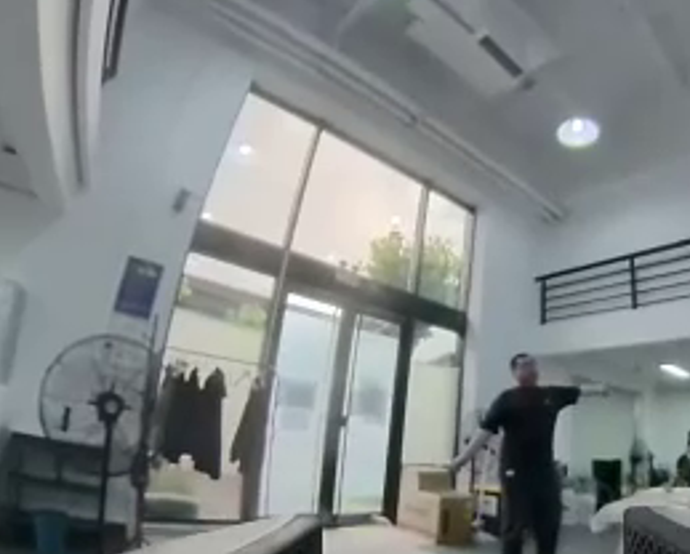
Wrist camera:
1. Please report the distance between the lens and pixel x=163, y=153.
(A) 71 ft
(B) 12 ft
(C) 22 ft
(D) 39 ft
B
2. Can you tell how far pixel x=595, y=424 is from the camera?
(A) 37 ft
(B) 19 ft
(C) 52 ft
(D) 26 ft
B
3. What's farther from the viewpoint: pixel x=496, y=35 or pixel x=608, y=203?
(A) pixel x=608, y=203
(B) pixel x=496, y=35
A
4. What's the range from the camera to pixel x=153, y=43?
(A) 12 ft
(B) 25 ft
A
